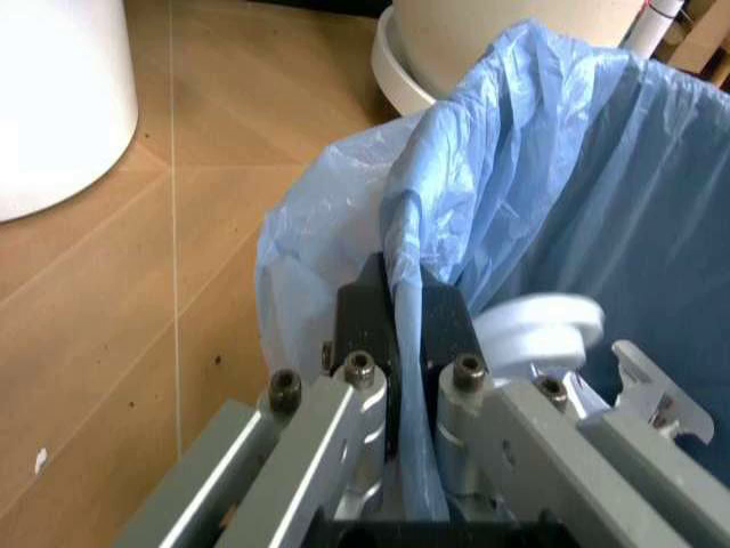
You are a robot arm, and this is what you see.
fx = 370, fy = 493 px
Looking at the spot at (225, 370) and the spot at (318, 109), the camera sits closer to the spot at (225, 370).
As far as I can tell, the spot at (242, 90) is 67.3 cm from the camera.
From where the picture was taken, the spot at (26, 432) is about 33.6 cm away.
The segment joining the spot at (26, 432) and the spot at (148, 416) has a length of 10.0 cm.
